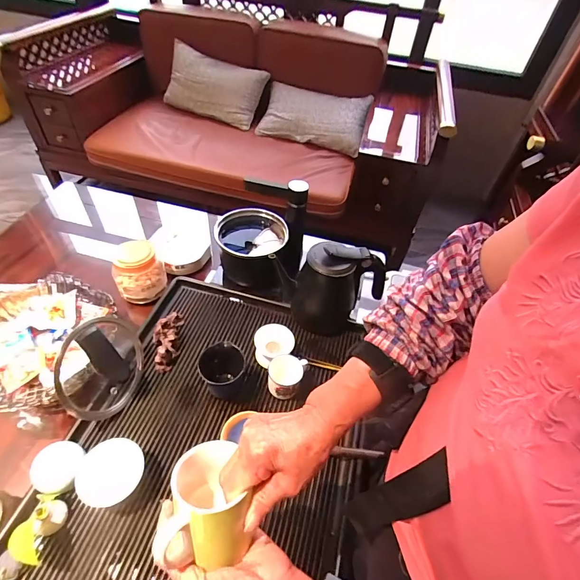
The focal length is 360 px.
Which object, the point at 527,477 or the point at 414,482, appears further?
the point at 414,482

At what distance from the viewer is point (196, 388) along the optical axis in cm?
67.9

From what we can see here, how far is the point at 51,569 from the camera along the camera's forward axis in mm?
491

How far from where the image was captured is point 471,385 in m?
0.259

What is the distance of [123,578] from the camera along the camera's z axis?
50.8 centimetres

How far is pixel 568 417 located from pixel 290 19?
6.037ft

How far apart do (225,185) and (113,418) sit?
3.500ft

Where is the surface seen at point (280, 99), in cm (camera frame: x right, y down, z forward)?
(-4.3, -83.9, 157.2)

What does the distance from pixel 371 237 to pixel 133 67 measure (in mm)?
1274

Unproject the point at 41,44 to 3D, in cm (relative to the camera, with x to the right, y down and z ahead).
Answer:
(-98.0, -96.7, 140.5)

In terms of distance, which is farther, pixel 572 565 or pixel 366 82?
pixel 366 82

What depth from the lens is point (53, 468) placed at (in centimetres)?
54.4

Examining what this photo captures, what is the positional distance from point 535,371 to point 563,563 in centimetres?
9.3

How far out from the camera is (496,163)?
164.8 cm

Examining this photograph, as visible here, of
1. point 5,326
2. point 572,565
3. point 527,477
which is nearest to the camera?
point 572,565

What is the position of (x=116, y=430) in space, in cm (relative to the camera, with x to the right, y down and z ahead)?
(-29.6, 23.9, 60.8)

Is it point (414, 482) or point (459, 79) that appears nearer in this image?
point (414, 482)

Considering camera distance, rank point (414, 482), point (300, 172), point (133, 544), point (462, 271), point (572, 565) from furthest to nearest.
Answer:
point (300, 172)
point (133, 544)
point (462, 271)
point (414, 482)
point (572, 565)

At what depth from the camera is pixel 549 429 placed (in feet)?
0.625

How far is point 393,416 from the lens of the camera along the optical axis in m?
0.366

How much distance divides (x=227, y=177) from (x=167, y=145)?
0.265 m

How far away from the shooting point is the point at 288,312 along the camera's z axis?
0.826 m

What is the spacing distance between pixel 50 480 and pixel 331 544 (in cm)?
43.5
